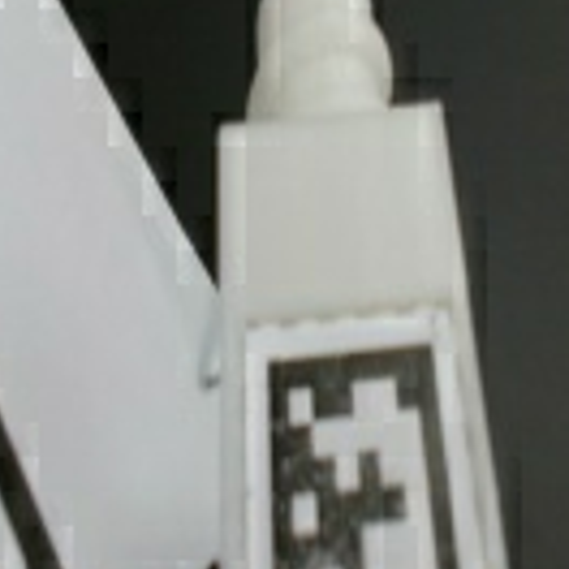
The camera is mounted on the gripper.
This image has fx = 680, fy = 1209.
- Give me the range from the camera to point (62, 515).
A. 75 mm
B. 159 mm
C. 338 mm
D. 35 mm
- B
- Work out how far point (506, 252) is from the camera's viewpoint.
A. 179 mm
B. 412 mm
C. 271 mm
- A
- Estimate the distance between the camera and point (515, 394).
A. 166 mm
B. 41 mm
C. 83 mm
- A
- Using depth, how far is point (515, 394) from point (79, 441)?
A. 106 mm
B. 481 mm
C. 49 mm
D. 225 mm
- A
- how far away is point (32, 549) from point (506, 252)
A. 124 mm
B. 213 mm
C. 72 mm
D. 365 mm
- A
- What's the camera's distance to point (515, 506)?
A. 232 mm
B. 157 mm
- B
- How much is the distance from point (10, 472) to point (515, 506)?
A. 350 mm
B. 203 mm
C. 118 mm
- C
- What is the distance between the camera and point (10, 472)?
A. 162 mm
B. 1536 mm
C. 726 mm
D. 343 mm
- A
